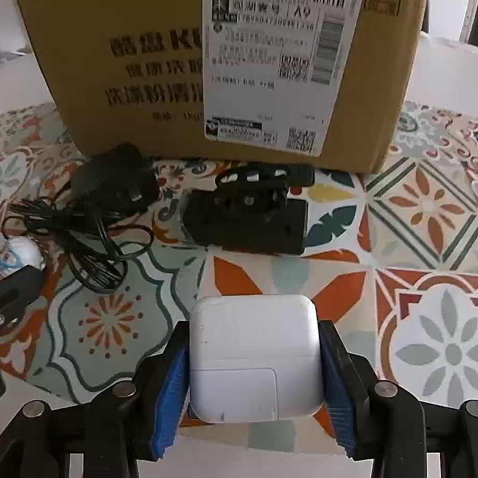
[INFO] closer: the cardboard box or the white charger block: white charger block
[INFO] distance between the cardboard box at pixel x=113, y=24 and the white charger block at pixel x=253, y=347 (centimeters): 17.7
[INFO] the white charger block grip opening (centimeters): 4.2
